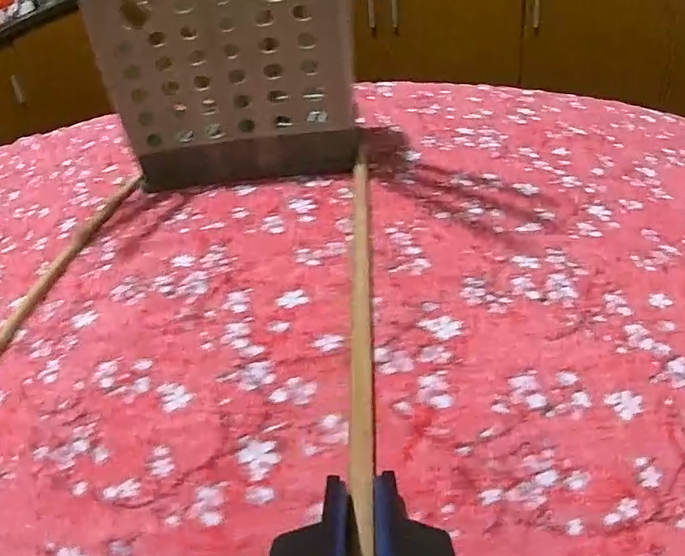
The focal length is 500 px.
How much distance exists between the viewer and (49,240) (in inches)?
9.86

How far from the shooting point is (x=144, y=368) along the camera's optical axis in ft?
0.546

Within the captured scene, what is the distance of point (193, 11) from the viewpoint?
7.99 inches

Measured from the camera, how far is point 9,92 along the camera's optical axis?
131.0 centimetres

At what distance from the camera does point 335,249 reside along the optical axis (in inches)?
8.16

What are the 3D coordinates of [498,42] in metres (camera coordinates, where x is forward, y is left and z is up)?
(1.215, -0.415, 0.671)

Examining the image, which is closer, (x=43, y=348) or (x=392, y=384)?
(x=392, y=384)

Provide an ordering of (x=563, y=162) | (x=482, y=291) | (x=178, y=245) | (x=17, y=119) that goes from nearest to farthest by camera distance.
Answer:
(x=482, y=291)
(x=178, y=245)
(x=563, y=162)
(x=17, y=119)

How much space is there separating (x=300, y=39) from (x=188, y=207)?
0.338 feet

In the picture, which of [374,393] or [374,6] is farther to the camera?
[374,6]

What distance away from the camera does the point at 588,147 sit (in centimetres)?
27.7

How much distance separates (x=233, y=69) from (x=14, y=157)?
30.0 centimetres

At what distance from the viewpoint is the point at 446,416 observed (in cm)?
14.0

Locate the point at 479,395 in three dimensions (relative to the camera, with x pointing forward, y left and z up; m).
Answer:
(0.144, -0.042, -0.035)

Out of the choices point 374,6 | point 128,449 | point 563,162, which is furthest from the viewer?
point 374,6

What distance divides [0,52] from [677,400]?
5.979ft

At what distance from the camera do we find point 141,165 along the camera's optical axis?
0.868ft

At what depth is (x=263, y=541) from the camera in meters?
0.115

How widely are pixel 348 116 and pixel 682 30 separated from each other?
1.458 meters

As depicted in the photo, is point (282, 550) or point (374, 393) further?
point (374, 393)

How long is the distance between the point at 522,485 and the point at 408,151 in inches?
7.95

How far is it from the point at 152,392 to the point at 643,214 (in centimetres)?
23.7

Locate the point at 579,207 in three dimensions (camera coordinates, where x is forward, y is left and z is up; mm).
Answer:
(224, -115, 39)
